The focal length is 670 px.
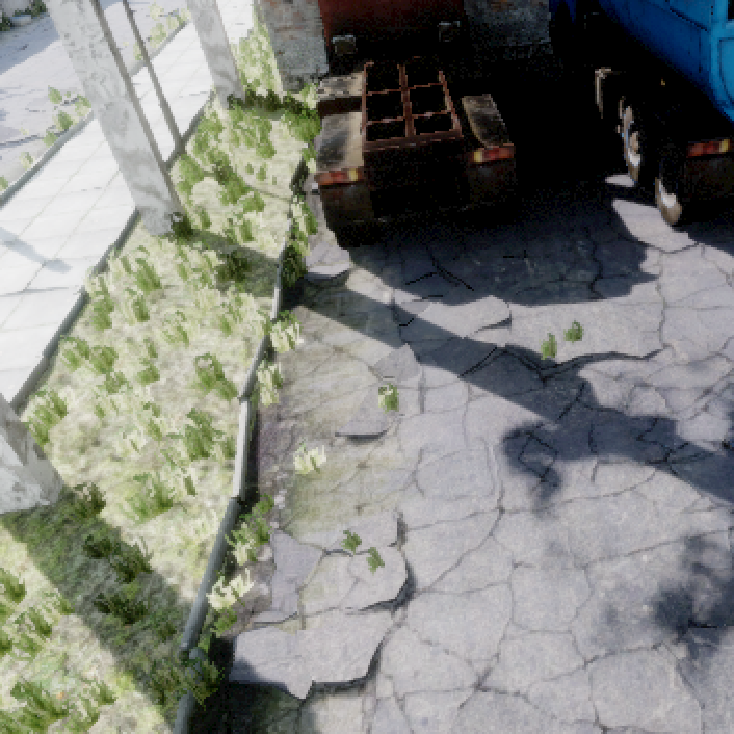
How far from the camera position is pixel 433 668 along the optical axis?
5054mm

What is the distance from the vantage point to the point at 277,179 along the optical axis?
522 inches

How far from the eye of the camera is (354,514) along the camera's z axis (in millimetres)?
6383

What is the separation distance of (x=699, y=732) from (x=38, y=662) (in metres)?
5.11

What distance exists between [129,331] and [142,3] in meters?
30.1

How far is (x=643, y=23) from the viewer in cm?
921

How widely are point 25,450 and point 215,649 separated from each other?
2.89 meters

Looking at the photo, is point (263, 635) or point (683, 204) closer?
point (263, 635)

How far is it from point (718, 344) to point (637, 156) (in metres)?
4.74

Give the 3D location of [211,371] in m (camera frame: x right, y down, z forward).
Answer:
(-1.73, 0.04, 8.15)

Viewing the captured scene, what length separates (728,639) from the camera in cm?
454

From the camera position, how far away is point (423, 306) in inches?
348

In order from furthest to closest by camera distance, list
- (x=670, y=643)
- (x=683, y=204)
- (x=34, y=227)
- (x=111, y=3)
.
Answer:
1. (x=111, y=3)
2. (x=34, y=227)
3. (x=683, y=204)
4. (x=670, y=643)

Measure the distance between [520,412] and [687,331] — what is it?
2.36 meters

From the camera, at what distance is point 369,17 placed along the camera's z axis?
13350mm

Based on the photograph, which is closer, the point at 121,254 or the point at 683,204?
the point at 683,204

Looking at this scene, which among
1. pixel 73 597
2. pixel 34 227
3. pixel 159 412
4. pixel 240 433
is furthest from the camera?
pixel 34 227

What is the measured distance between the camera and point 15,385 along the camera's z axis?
928cm

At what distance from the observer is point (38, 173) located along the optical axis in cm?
1578

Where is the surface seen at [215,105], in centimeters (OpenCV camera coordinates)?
(-377, -680, 1800)

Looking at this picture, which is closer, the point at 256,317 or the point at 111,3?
the point at 256,317

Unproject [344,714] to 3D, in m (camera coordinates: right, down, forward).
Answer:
(-0.13, 2.50, 4.97)

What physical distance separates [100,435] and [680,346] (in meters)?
6.66
